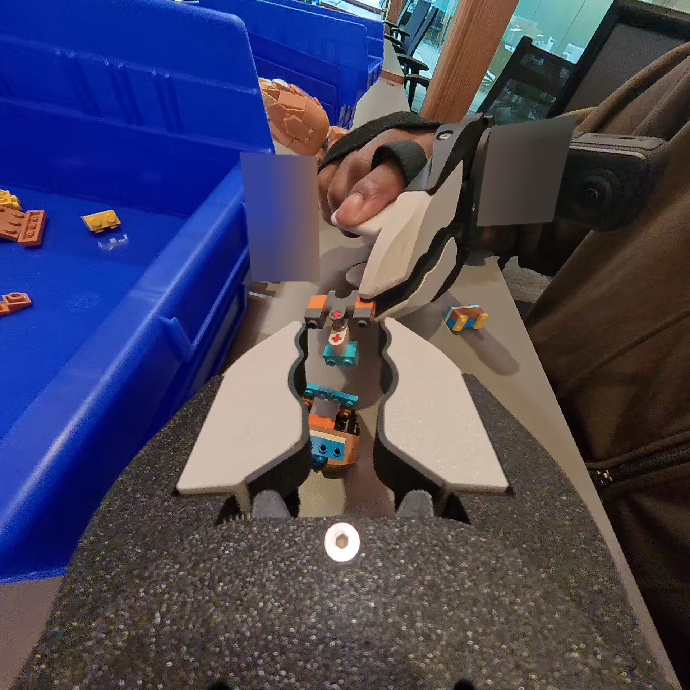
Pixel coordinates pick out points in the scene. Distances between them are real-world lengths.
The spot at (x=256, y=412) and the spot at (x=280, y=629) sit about 4.7 centimetres from each other.
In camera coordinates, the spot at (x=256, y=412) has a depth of 8.0 centimetres.
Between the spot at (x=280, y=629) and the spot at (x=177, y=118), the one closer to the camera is the spot at (x=280, y=629).
